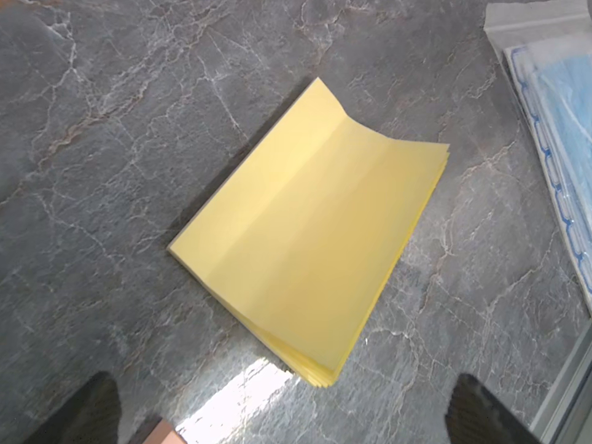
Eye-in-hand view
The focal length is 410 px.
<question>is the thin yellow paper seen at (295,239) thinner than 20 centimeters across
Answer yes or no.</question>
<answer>Yes</answer>
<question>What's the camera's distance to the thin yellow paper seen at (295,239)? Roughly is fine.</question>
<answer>Around 7 inches</answer>
